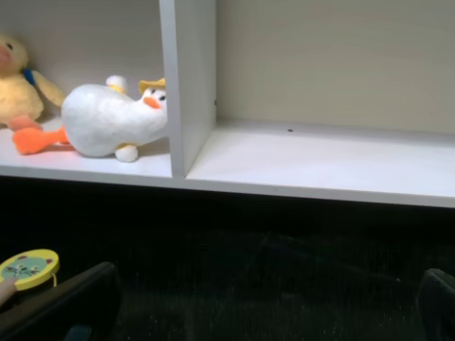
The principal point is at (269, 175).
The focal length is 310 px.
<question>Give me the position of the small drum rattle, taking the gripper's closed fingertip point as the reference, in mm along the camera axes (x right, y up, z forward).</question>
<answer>(-222, -56, 191)</answer>
